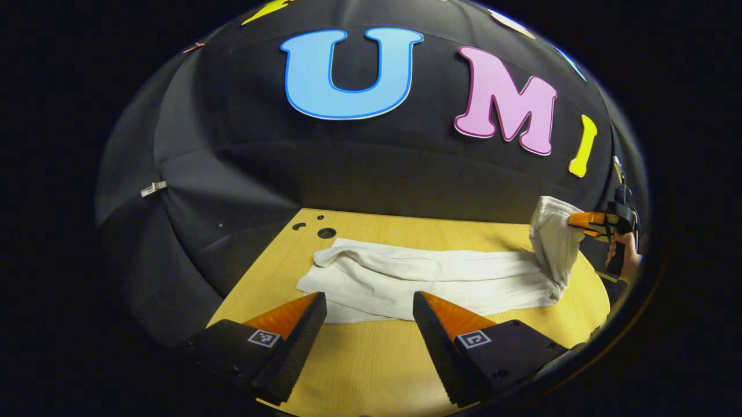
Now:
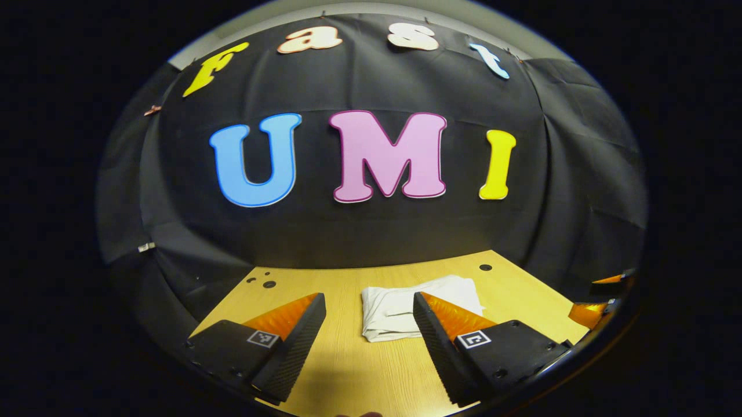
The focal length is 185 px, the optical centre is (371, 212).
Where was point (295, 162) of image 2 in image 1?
[412, 76]
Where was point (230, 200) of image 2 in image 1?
[299, 110]
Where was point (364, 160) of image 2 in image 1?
[492, 96]
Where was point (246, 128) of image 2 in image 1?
[343, 33]
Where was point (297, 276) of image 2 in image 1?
[363, 223]
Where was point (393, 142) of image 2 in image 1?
[519, 91]
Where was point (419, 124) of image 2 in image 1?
[538, 86]
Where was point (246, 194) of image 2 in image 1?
[329, 102]
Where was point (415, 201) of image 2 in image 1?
[525, 154]
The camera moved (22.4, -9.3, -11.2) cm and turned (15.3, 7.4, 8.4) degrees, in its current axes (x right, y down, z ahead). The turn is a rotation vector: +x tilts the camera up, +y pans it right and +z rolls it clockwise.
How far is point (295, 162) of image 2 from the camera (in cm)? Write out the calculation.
In image 1: (412, 76)
Lens distortion: too large to triangulate
Estimated depth ≈ 48.9 cm
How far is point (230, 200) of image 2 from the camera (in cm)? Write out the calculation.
In image 1: (299, 110)
Lens distortion: too large to triangulate
Estimated depth ≈ 49.2 cm
